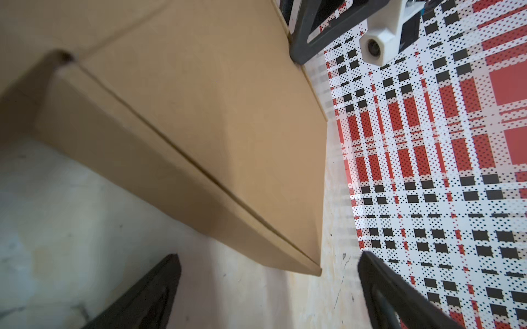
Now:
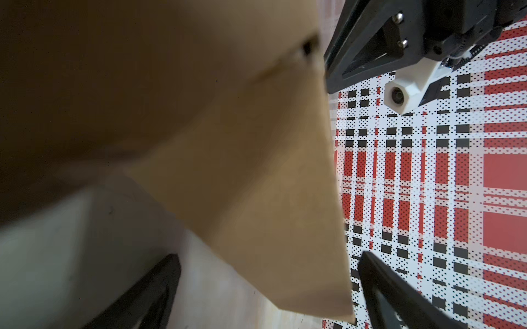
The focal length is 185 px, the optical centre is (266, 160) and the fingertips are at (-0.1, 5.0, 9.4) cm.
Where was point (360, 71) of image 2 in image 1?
[327, 30]
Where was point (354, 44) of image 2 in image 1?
[310, 2]
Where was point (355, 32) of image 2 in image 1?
out of view
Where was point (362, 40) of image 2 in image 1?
out of view
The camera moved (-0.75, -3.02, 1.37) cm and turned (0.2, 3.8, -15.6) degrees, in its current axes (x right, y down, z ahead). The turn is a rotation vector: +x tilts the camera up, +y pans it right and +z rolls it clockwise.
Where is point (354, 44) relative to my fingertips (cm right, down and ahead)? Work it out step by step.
In image 1: (310, 2)
Lens distortion: small, but non-square pixels can throw off triangulation
Depth by eye ≈ 14.1 cm
Right of the camera ≈ 6.7 cm
Down from the camera ≈ -8.3 cm
From the fingertips = (right, down, depth) − fingertips = (6.7, -8.3, 14.1) − (-0.1, 5.0, 9.4) = (6.8, -13.3, 4.7) cm
Would the fingertips close on that exact spot? no
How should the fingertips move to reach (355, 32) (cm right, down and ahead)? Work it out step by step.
In image 1: out of view, so can't triangulate
Depth by eye ≈ 13.9 cm
Right of the camera ≈ 6.6 cm
Down from the camera ≈ -9.0 cm
From the fingertips = (right, down, depth) − fingertips = (6.6, -9.0, 13.9) − (-0.1, 5.0, 9.4) = (6.7, -14.0, 4.5) cm
Would the fingertips close on that exact spot? no
